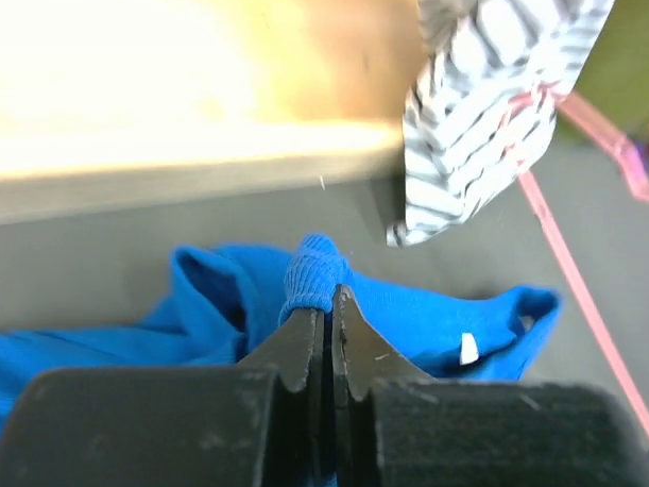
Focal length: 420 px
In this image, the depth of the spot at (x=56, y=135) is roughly 23.0 cm.
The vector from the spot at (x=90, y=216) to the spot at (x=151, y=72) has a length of 10.4 cm.
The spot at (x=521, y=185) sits 41.1 cm from the camera.
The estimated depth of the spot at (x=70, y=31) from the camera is 25.1 cm.
